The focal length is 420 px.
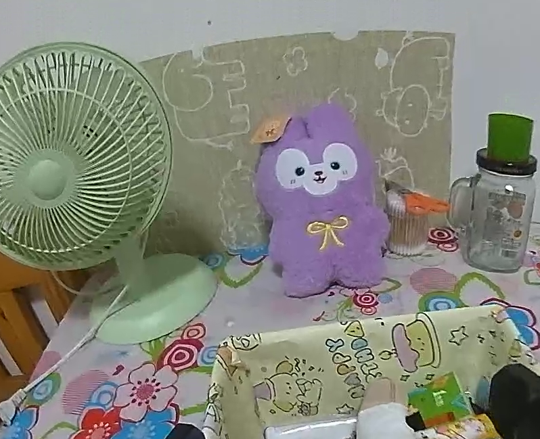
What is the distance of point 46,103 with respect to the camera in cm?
30.6

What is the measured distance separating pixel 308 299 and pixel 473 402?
234 mm

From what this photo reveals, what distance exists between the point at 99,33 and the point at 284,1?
23.9cm

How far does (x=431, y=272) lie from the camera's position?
0.469 m

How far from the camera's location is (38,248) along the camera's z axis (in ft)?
1.159

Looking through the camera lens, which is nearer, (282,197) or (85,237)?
(85,237)

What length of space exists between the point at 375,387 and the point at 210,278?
0.307 m

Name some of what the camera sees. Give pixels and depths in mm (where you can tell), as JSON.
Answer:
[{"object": "swab pot", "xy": [405, 229], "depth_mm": 500}, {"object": "glass jar mug", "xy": [501, 218]}, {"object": "green desk fan", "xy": [64, 157], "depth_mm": 319}, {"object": "cream cartoon-print fabric basket", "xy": [358, 361], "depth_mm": 264}, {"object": "purple plush", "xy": [321, 205], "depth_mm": 448}]

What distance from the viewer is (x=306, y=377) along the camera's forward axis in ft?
0.884

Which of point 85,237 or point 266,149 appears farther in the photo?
point 266,149

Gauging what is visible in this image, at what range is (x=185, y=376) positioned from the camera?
1.246ft

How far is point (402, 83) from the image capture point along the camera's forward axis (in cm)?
50.6

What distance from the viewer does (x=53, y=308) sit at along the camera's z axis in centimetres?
59.7

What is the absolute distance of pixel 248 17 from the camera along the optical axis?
0.482 metres

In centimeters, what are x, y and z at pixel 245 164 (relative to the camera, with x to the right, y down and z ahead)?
(-3.4, -7.5, 55.9)

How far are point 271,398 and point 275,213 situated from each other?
0.237 m

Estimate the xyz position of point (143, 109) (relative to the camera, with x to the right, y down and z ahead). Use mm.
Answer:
(-110, -97, 338)

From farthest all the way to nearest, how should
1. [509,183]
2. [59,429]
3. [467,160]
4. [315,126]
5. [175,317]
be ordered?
[467,160], [315,126], [175,317], [509,183], [59,429]
